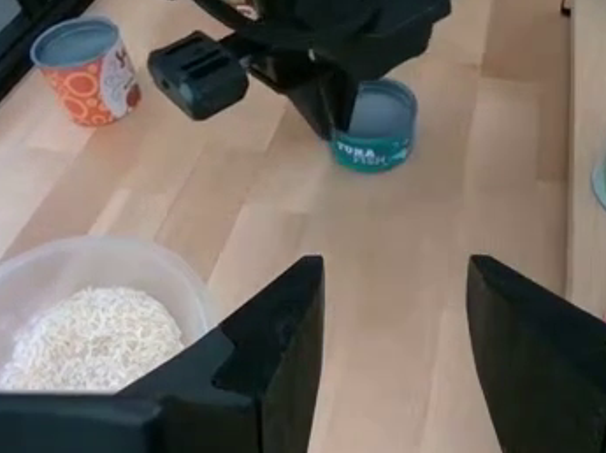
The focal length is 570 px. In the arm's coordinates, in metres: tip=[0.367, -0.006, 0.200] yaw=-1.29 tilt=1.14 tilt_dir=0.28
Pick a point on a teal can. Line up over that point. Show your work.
Teal can: pixel (375, 134)
Going straight down, the gripper lands: below the image
Offset right in the image ~ 0.010 m
Offset up in the image ~ 0.225 m
Image right, in the arm's axes = (cos(yaw), sin(yaw)) = (cos(-1.29), sin(-1.29)) = (0.277, -0.961)
Image up, in the arm's axes = (-sin(yaw), cos(yaw)) = (0.961, 0.277)
Move = offset right * image right + offset up * image up = 0.010 * (0.277, -0.961) + 0.225 * (0.961, 0.277) = (0.219, 0.053) m
Target = tip + move = (0.367, -0.006) + (0.219, 0.053) = (0.586, 0.047) m
Distance to move = sqrt(0.219**2 + 0.053**2) = 0.225 m
Already lined up (within 0.02 m)? 0.225 >= 0.02, so no
